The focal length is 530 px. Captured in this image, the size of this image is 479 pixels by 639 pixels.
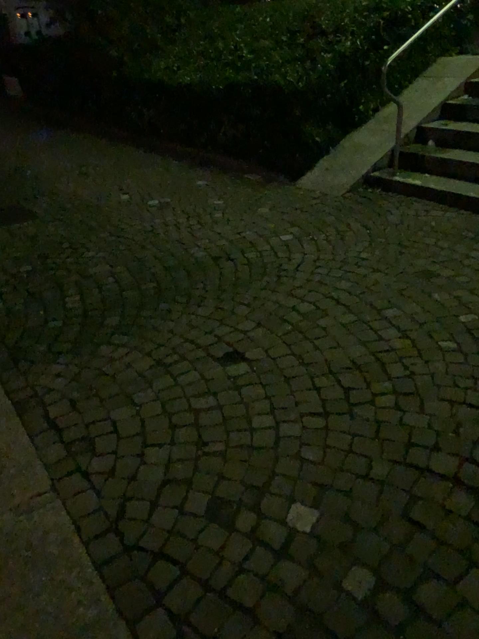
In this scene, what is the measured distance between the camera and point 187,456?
1.92m

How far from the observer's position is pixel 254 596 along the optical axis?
1.41 metres

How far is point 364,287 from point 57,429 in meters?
1.79

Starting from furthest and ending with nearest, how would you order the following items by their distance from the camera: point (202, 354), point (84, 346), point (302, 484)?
point (84, 346)
point (202, 354)
point (302, 484)

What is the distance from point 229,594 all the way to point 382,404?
0.96m

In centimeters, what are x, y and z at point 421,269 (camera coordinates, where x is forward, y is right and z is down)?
(317, 110, -26)

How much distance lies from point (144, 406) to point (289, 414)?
1.98ft

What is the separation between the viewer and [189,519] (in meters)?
1.67

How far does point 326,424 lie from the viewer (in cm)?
201

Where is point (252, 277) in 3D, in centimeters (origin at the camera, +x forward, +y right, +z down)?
(323, 8, -22)

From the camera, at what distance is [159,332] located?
2.75 metres

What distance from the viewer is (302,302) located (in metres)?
2.89

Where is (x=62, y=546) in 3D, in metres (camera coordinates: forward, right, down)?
(1.61, -0.54, 0.71)

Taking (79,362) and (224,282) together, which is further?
(224,282)

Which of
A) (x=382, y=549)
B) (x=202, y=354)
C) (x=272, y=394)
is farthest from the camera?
(x=202, y=354)

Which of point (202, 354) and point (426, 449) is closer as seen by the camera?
point (426, 449)

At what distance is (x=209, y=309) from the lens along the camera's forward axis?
291 cm

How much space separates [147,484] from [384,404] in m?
0.95

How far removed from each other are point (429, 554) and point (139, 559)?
834 mm

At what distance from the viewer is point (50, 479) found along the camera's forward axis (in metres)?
1.87

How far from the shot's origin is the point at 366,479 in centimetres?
176

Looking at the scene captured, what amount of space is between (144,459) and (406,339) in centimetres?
131

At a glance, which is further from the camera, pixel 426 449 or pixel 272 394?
pixel 272 394
